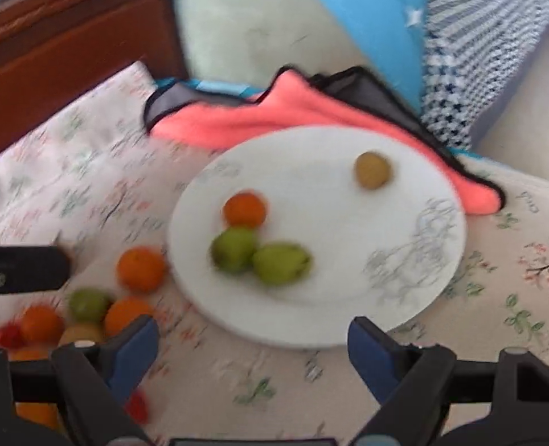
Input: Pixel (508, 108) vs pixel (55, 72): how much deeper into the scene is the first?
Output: ~63.9 cm
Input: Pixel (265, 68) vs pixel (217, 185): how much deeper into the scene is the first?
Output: ~13.8 cm
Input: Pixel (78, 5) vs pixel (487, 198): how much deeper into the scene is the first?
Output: ~9.7 cm
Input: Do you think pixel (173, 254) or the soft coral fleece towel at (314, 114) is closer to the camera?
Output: Pixel (173, 254)
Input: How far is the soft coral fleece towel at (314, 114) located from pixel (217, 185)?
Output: ~11.1 cm
